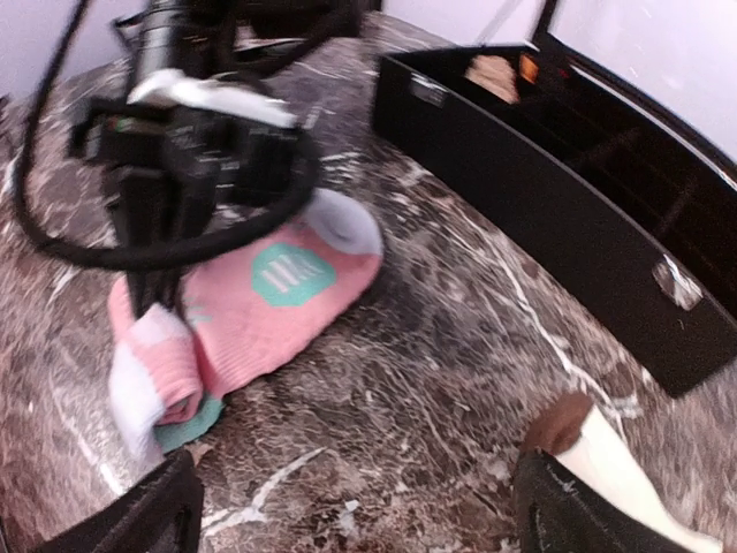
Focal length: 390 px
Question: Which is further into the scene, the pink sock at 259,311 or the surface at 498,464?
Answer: The pink sock at 259,311.

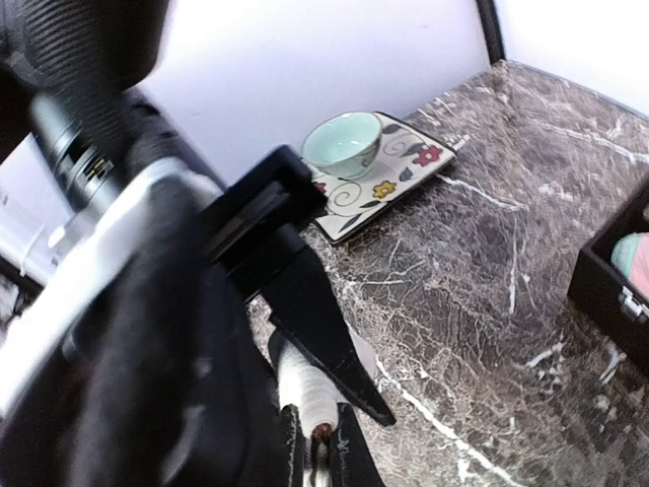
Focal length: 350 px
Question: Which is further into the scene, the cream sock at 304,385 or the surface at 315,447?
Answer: The cream sock at 304,385.

